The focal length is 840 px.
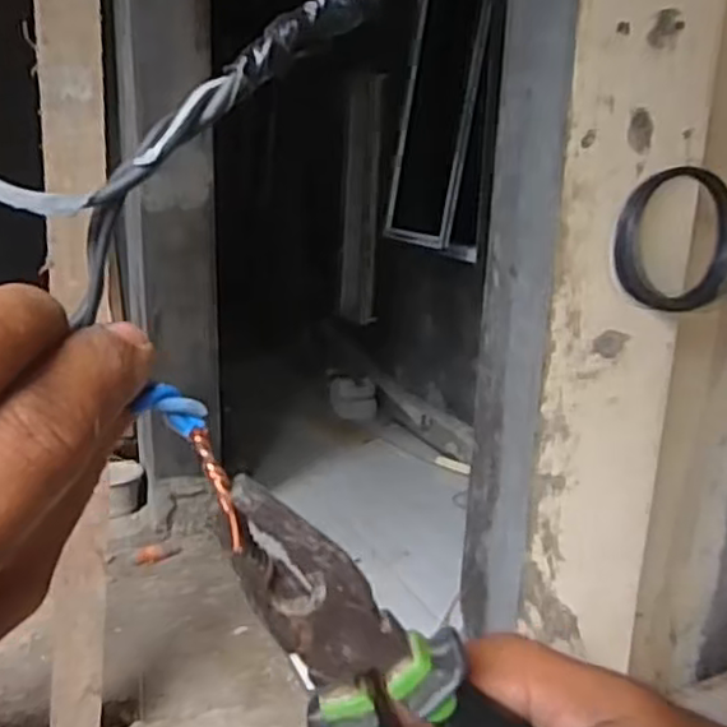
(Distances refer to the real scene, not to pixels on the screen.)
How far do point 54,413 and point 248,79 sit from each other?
0.296 feet

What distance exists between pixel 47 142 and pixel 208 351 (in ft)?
4.504

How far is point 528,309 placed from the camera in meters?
1.894

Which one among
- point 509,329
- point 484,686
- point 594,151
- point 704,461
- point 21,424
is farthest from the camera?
point 704,461

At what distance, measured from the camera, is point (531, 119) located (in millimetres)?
1870

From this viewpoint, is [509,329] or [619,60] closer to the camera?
[619,60]

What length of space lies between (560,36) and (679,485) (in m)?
1.174

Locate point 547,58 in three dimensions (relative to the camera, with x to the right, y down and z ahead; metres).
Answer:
(0.366, -0.608, 1.788)

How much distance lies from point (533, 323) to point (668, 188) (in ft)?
1.263

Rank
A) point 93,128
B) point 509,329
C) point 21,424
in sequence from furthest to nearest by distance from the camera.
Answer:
point 509,329 > point 93,128 > point 21,424

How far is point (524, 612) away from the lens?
6.370 ft

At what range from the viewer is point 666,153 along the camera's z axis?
1.829 m

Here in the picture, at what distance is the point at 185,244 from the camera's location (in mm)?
2860

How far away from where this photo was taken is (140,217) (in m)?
2.852

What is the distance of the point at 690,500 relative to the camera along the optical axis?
7.380 ft

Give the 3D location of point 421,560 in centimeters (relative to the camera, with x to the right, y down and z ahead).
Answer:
(19.4, 66.9, 281.0)

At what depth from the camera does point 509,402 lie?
1.978m

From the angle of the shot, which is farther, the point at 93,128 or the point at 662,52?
the point at 662,52

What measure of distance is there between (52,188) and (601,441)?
4.184 feet

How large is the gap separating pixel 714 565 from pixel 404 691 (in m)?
2.329

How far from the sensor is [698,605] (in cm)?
231.3

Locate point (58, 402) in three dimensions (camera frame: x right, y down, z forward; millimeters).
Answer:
(-62, 8, 166)
